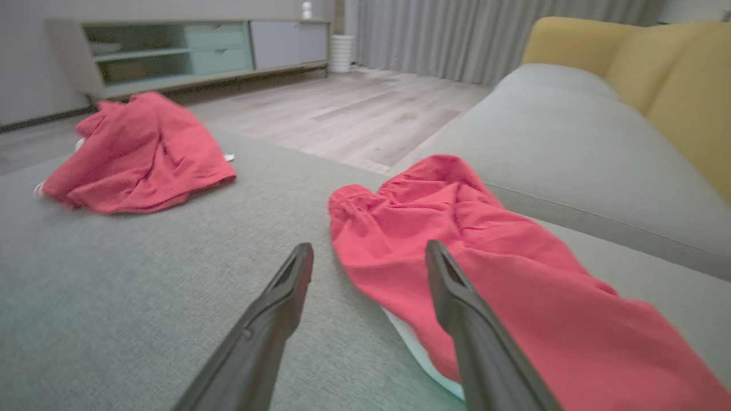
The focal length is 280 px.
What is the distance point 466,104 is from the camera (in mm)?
2295

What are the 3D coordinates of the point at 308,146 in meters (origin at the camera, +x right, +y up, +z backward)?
(-0.290, 0.413, -1.412)

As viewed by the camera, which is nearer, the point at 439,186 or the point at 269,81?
the point at 439,186

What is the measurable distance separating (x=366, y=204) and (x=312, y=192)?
0.098 meters

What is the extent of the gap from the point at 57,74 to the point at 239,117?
0.984m

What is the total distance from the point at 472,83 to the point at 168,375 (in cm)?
369.0

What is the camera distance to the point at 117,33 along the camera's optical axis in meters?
1.499

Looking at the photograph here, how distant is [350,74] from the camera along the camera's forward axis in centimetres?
311.6

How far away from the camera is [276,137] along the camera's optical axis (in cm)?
149.2

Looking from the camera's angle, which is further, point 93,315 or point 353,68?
point 353,68

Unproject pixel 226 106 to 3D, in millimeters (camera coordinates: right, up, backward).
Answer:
(-948, 832, -1895)

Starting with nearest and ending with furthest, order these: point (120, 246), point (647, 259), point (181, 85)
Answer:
1. point (120, 246)
2. point (647, 259)
3. point (181, 85)

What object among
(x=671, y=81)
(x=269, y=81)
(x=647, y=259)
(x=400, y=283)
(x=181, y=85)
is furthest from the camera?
(x=269, y=81)

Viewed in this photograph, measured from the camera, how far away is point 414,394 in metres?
0.146

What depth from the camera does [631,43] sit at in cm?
156.1

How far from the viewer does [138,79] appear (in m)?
1.626

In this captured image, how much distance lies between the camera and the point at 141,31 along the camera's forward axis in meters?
1.593

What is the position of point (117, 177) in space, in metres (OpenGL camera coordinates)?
(-0.249, 0.051, -0.275)

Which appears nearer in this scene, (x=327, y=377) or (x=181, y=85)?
(x=327, y=377)

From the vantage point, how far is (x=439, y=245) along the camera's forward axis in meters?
0.101

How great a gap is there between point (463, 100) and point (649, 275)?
249.8 cm

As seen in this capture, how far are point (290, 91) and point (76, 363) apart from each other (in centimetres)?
254.1

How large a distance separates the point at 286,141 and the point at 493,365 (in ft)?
5.060
